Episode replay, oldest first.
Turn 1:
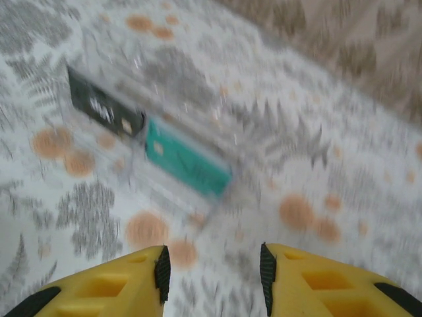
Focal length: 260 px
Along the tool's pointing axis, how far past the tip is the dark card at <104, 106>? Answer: About 7.2 in
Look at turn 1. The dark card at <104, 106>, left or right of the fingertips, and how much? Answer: 4.2 in left
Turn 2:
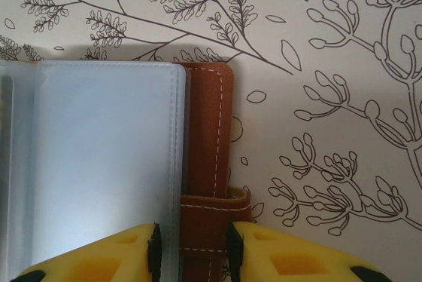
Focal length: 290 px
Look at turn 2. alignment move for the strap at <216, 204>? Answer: 0.3 in right, then 0.4 in up
